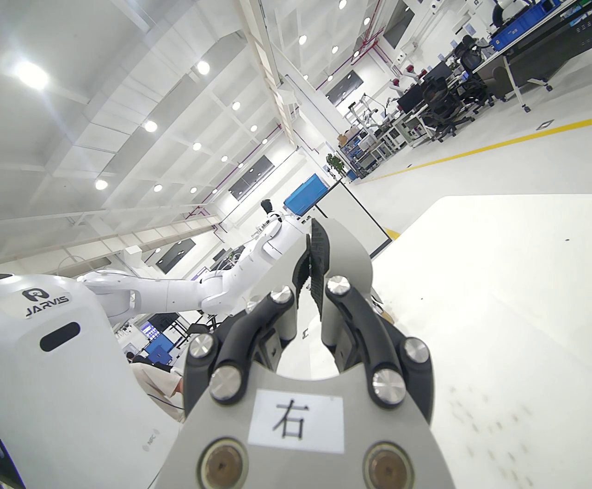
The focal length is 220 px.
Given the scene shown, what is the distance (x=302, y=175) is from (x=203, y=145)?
8.870 ft

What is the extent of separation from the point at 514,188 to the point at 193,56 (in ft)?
13.40

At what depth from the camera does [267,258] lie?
49.0cm

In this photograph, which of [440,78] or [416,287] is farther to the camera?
[440,78]

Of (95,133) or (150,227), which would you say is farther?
(150,227)

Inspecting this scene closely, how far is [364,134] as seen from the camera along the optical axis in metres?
5.66

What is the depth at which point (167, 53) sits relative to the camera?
271.6 centimetres

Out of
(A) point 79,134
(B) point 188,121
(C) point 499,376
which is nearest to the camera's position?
(C) point 499,376

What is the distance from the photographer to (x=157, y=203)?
558.4cm

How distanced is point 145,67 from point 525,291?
13.184ft

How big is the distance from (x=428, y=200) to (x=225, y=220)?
5262 millimetres

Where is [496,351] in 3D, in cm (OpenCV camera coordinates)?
(25.2, 14.6, 26.0)

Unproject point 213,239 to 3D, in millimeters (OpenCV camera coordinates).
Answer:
(-2432, 106, 6459)

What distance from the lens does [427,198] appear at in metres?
2.61

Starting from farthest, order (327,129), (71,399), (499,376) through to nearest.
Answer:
1. (327,129)
2. (71,399)
3. (499,376)

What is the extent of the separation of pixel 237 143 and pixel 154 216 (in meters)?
2.98

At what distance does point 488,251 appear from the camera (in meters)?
0.39

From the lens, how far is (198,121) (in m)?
4.42

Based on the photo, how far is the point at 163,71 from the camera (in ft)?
9.45

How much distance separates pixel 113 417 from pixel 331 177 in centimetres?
644.8

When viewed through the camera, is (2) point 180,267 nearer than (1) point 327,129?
No

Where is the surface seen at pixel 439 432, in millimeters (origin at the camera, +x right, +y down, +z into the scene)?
(170, 234, 242)

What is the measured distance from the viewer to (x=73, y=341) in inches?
12.76
